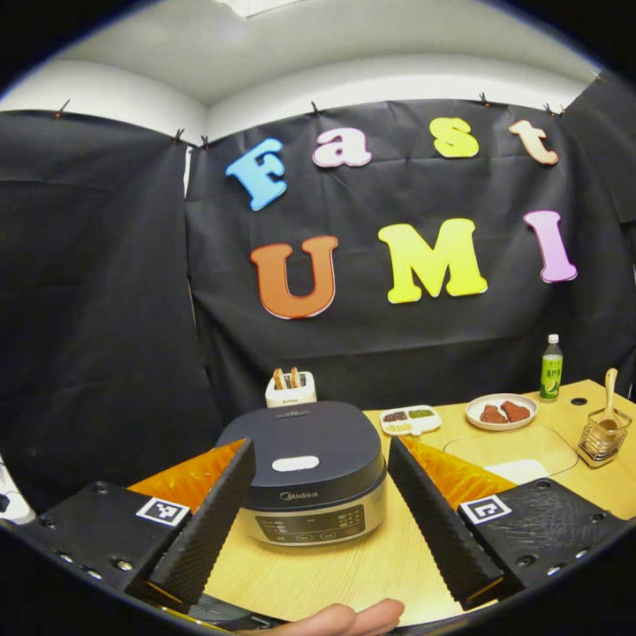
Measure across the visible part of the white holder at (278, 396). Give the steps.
Physical size: about 11.7 cm
Edge pixels: (265, 392), (315, 386)
Apparent size = sqrt((315 - 265)^2 + (392 - 386)^2) = 50 px
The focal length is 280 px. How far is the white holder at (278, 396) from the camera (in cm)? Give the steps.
Distance = focal length * physical size / apparent size = 280 * 11.7 / 50 = 65.5 cm
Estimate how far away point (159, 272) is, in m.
0.851
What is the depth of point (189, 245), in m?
0.964
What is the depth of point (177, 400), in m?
0.868
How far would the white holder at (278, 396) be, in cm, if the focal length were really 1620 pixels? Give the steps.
Distance = focal length * physical size / apparent size = 1620 * 11.7 / 50 = 379.1 cm
